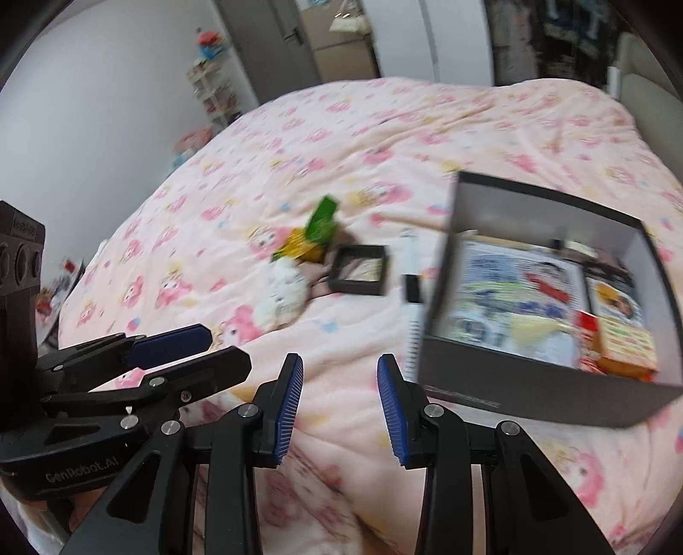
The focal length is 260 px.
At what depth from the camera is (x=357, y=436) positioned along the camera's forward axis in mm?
209

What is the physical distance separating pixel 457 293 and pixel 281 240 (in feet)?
0.92

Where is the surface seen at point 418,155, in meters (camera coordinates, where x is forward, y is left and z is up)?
(0.462, -0.160, 0.276)

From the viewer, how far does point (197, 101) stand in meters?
1.62

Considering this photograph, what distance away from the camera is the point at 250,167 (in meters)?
0.63

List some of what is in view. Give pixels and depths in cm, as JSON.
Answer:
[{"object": "bed", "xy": [384, 141], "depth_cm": 51.7}, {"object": "green-and-yellow wrapper", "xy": [315, 235], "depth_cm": 34.1}, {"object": "white plush", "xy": [283, 295], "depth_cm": 30.7}, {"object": "box", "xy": [533, 384], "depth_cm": 13.8}, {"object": "watch", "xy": [412, 290], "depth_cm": 29.5}]

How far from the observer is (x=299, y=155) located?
0.59 m

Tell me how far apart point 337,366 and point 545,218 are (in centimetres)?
30.8

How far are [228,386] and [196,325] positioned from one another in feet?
0.20

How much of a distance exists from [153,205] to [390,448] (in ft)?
2.97

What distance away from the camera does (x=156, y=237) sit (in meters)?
0.53

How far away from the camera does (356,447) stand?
20.3 cm

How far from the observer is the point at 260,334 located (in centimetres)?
30.4

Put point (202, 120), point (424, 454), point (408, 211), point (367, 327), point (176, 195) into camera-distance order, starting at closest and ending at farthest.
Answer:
point (424, 454) < point (367, 327) < point (408, 211) < point (176, 195) < point (202, 120)

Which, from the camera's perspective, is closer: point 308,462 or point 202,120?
point 308,462

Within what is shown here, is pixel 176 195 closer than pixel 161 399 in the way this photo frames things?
No

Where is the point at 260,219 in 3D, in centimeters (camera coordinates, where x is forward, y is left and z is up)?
(45.6, 14.4, 13.5)

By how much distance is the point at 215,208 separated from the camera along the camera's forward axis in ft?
1.74
